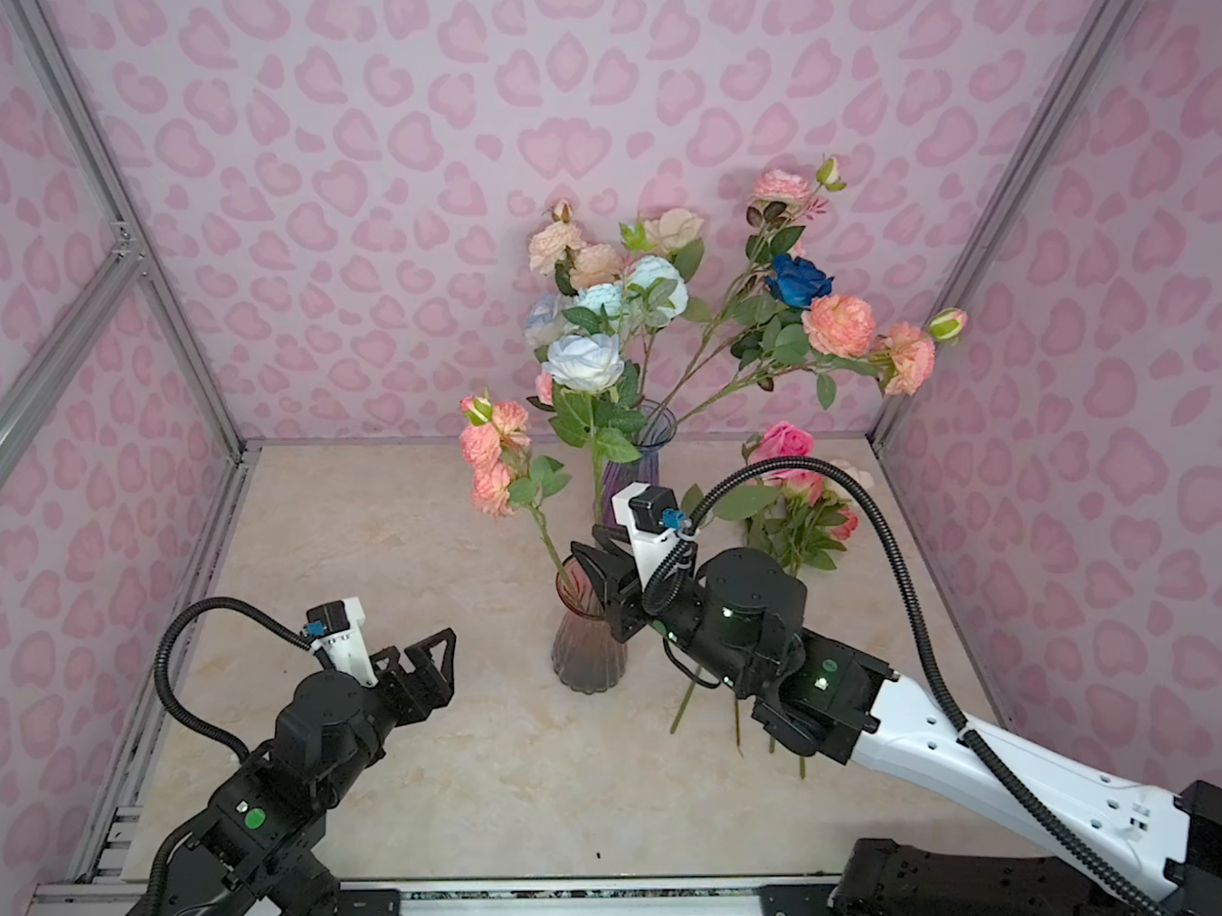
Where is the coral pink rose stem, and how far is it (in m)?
(842, 342), 0.692 m
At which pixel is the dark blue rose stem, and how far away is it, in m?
(801, 285), 0.748 m
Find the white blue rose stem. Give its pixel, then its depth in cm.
(544, 323), 82.5 cm
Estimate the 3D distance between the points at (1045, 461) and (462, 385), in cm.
85.6
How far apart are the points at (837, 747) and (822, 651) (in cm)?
7.1
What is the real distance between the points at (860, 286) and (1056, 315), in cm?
25.2
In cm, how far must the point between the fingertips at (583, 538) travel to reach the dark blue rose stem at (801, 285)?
37.7
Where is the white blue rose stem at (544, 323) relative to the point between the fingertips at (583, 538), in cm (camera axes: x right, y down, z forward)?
-3.4, -25.4, 14.7
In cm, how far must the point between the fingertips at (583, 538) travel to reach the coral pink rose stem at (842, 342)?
33.3
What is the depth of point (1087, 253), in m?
0.820
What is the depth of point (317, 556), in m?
1.081
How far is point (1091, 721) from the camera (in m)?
0.826
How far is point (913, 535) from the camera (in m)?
1.154
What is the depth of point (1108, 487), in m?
0.804
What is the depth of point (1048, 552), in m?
0.892
